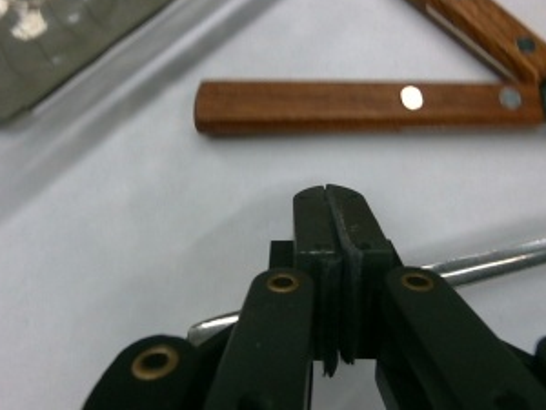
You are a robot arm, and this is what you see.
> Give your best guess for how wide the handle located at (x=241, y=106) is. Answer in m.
about 0.014 meters
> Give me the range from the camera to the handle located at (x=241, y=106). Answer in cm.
about 11.4 centimeters
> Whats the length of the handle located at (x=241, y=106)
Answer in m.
about 0.098 meters
